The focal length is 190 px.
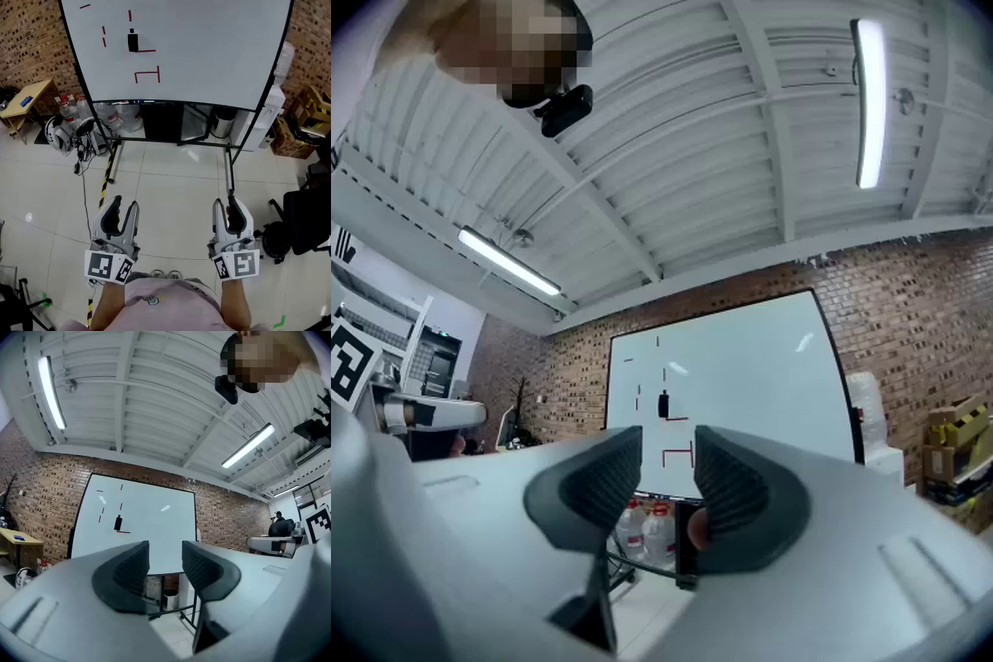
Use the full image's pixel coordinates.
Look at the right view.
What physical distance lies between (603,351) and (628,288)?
95.8cm

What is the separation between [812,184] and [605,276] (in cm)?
253.7

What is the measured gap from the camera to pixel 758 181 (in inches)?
53.83

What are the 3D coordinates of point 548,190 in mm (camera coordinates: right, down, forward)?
(-1013, -1249, 1379)

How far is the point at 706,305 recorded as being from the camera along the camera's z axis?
1.879 meters

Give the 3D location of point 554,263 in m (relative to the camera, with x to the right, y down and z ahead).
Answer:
(-1.348, -0.845, 2.189)

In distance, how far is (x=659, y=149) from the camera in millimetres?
1175

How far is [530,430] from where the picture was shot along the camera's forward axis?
7.872 feet

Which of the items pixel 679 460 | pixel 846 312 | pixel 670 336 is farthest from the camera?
pixel 846 312

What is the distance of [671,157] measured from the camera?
4.036ft

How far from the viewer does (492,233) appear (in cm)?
167.4

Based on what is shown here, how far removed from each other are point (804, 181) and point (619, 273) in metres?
2.273

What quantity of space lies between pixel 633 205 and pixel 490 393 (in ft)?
15.654

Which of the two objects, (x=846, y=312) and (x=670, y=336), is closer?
(x=670, y=336)

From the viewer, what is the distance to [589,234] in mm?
1866

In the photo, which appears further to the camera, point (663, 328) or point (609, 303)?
point (609, 303)

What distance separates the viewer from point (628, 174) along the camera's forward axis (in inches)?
53.15
